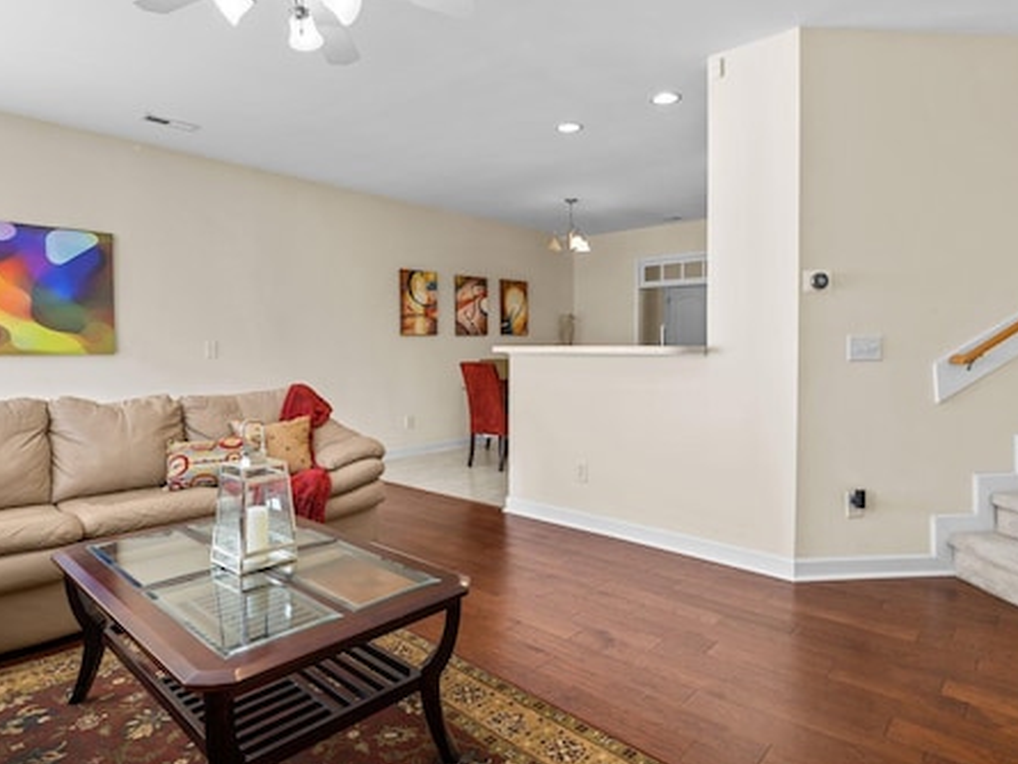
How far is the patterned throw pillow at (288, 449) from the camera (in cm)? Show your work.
Edges: (292, 419), (292, 475)
True size ≈ 29.8 cm
Apparent size = 475 - 419 = 56 px
Focal length ≈ 600 px
Distance from the camera = focal length × true size / apparent size = 600 × 29.8 / 56 = 319.3 cm
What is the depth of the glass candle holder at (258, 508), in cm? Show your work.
Edges: (249, 455), (249, 574)
True size ≈ 35.9 cm
Apparent size = 574 - 455 = 119 px
Distance from the camera = focal length × true size / apparent size = 600 × 35.9 / 119 = 181.0 cm
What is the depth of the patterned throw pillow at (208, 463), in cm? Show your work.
Edges: (166, 460), (243, 453)
True size ≈ 37.0 cm
Apparent size = √((243 - 166)² + (460 - 453)²) = 77 px
Distance from the camera = focal length × true size / apparent size = 600 × 37.0 / 77 = 288.3 cm
